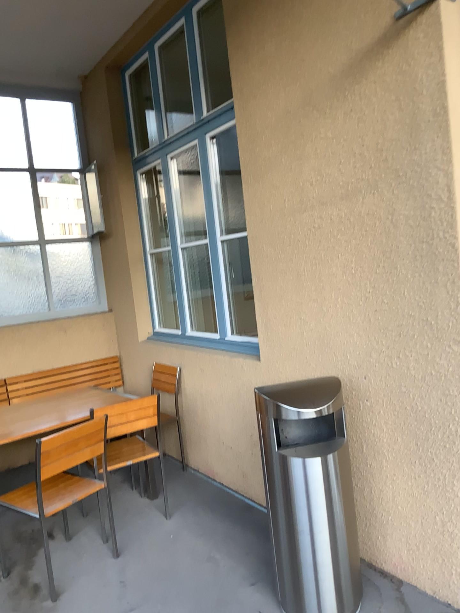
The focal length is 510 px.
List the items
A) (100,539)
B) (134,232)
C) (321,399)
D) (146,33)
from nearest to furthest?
(321,399), (100,539), (146,33), (134,232)

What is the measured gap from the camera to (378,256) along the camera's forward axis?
235cm

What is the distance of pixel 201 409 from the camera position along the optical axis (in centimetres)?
396

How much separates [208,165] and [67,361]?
97.5 inches

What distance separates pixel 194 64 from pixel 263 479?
9.54ft

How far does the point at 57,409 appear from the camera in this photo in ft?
12.3

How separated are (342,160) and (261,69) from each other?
0.83 meters

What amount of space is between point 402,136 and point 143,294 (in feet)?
9.98

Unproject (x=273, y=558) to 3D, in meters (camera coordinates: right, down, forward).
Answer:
(0.20, 1.20, 2.36)

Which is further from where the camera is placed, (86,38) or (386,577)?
(86,38)

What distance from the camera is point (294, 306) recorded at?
2.88 meters

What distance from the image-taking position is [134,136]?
4695mm

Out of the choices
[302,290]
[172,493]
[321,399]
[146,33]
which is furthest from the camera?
[146,33]

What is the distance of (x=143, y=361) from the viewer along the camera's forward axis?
4.75 m

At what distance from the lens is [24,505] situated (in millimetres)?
2852

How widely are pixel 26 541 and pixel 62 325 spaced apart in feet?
7.06

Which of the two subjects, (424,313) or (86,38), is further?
(86,38)

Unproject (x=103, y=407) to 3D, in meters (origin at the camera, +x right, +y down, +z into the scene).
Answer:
(-0.80, 0.68, 3.24)

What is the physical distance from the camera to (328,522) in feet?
7.19

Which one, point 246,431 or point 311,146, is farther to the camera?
point 246,431

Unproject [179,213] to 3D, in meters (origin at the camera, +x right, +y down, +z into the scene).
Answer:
(-0.41, -0.72, 4.23)

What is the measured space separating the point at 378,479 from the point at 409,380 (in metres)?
0.57

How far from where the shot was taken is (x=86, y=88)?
4.95 m
